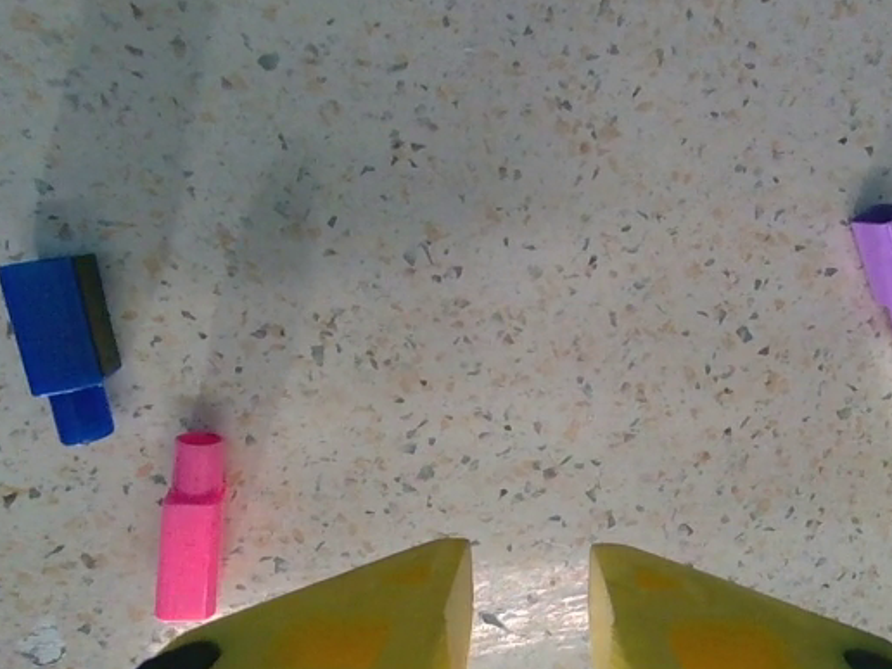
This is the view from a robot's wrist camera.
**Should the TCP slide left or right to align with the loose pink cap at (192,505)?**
left

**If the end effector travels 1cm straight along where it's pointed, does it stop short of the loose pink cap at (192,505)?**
yes

